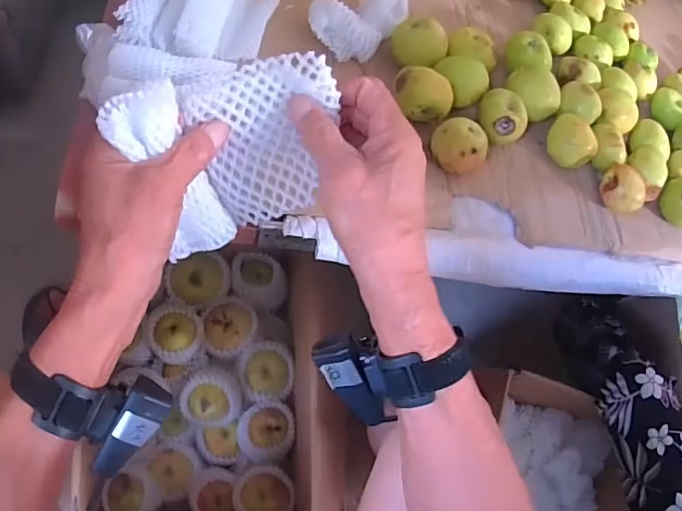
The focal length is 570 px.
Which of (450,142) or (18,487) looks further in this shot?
(450,142)

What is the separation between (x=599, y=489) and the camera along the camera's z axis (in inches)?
29.52

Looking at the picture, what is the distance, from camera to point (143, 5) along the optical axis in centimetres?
53.6

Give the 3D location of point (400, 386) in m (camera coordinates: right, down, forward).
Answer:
(0.038, 0.080, 0.346)

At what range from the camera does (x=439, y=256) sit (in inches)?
21.12

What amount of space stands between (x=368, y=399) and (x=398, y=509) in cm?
9.3

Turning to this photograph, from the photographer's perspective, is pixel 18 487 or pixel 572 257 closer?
pixel 18 487

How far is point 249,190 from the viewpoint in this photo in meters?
0.38

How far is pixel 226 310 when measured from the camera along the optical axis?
732 millimetres

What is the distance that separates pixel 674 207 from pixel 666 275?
0.269 feet

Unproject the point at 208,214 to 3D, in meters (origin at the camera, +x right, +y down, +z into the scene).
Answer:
(-0.086, -0.028, 0.365)

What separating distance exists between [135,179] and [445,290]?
2.252ft

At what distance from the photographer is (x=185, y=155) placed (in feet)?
1.07

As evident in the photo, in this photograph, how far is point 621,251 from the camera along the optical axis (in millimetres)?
600

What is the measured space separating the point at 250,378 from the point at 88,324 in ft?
1.44

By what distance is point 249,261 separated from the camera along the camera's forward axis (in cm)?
78.0

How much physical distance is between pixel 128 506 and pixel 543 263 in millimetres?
566

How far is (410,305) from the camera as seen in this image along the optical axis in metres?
0.33

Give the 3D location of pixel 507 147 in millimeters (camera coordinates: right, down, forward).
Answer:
(191, -123, 617)

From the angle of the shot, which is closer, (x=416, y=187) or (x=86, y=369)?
(x=86, y=369)

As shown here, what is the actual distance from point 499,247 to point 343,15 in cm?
29.9
